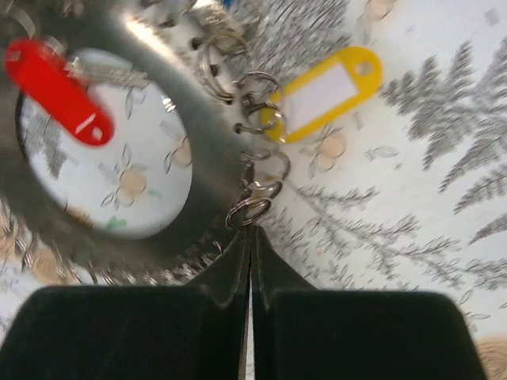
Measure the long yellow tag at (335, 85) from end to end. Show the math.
Physical size: about 4.0 cm
Edges: (286, 116), (378, 59)
Apparent size = sqrt((378 - 286)^2 + (116 - 59)^2) = 108 px
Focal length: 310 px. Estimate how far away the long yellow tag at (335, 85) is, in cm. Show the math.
Depth = focal length * physical size / apparent size = 310 * 4.0 / 108 = 11.5 cm
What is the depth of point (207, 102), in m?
0.128
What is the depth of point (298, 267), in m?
0.157
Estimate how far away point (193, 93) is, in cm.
12.8
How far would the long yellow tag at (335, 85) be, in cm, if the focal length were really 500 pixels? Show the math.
Depth = focal length * physical size / apparent size = 500 * 4.0 / 108 = 18.5 cm
